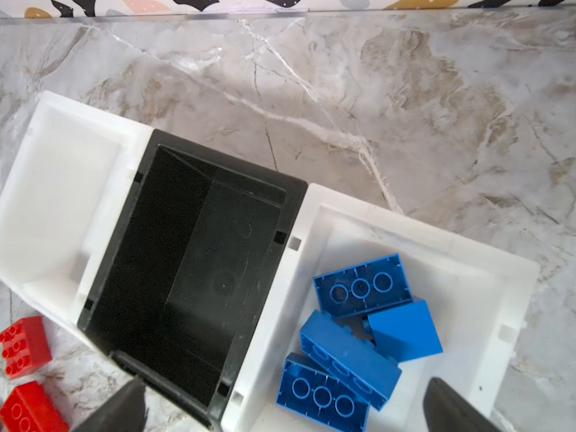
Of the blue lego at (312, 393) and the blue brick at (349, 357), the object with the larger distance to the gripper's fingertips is the blue lego.
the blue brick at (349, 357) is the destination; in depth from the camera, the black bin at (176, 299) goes closer
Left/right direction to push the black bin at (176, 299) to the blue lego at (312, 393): right.
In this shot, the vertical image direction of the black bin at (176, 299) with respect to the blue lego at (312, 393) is up.
